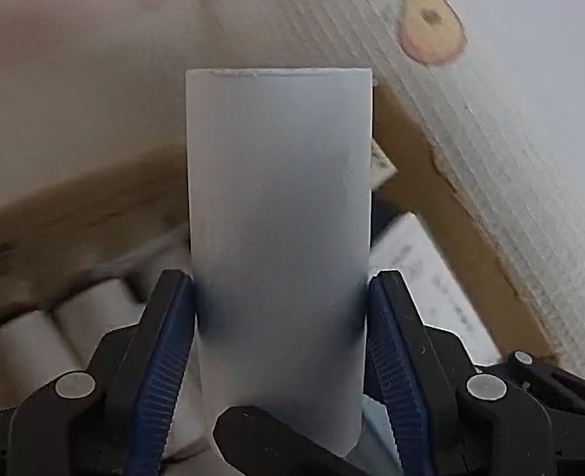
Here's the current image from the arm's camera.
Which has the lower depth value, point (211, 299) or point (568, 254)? point (211, 299)
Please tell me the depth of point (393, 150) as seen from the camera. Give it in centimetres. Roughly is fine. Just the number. 33
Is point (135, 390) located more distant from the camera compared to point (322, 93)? no
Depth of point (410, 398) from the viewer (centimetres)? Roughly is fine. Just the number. 8
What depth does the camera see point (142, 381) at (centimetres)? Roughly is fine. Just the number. 8
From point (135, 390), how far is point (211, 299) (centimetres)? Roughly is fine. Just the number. 4
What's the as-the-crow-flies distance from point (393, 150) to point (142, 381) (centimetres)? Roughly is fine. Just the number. 27
